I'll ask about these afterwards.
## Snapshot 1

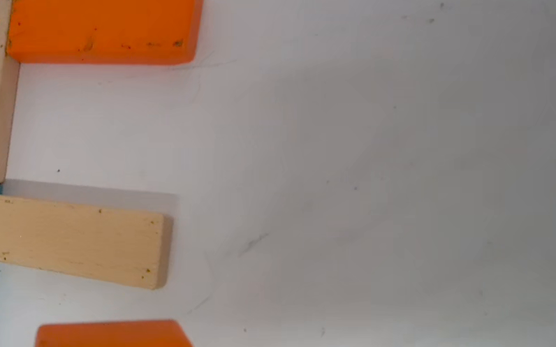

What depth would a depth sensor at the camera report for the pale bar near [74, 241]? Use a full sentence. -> Looking through the camera, the pale bar near [74, 241] is about 18.4 cm away.
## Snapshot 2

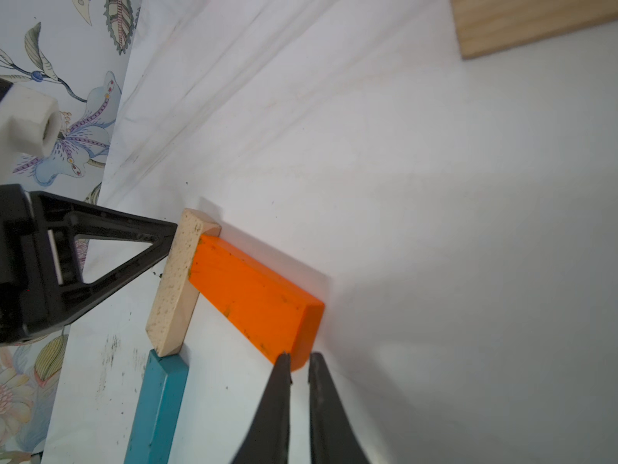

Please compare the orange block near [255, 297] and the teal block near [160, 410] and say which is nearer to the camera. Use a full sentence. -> In the depth comparison of the orange block near [255, 297] and the teal block near [160, 410], the closer one is the orange block.
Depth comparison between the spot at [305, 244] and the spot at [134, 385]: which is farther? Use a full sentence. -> Comparing how far the spot at [305, 244] and the spot at [134, 385] are from the camera, the farther is the spot at [134, 385].
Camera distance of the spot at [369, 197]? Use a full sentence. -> The camera sees the spot at [369, 197] at a depth of 10.4 cm.
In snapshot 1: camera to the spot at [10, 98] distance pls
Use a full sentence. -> The spot at [10, 98] has a depth from the camera of 20.6 cm.
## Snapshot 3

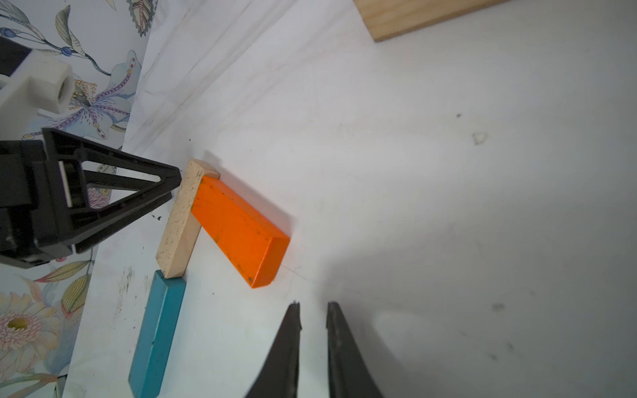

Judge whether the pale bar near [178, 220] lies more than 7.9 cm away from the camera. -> Yep.
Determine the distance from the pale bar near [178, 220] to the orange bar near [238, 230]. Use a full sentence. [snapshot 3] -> The estimated distance from the orange bar near [238, 230] to the pale bar near [178, 220] is 7.7 cm.
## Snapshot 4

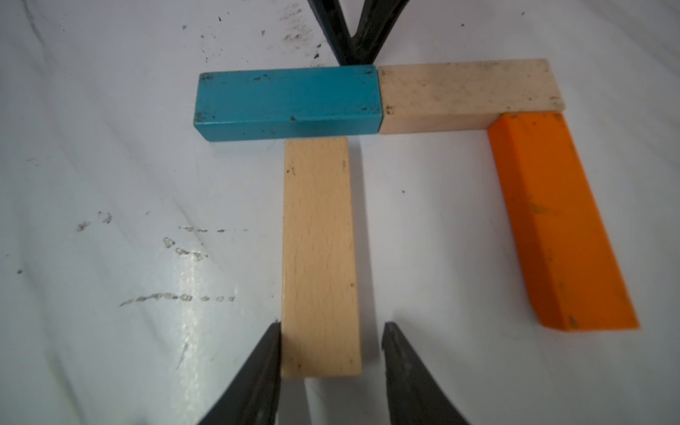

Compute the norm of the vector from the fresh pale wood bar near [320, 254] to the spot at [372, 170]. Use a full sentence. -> As the crow flies, the fresh pale wood bar near [320, 254] to the spot at [372, 170] is 4.9 cm.
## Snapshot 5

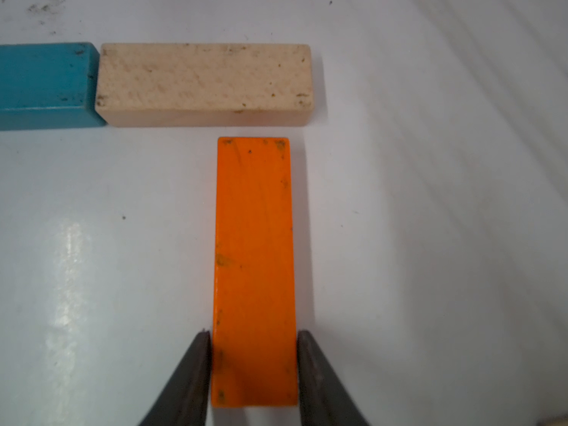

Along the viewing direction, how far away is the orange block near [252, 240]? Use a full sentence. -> Along the camera's viewing axis, the orange block near [252, 240] is 9.2 cm out.
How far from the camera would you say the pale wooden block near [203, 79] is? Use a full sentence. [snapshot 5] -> Along the camera's viewing axis, the pale wooden block near [203, 79] is 10.0 cm out.
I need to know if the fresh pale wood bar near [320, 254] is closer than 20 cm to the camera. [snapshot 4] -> Yep.
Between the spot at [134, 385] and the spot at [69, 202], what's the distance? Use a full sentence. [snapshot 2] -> Going straight from the spot at [134, 385] to the spot at [69, 202] covers 15.6 cm.
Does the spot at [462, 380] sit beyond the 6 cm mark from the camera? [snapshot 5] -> Yep.
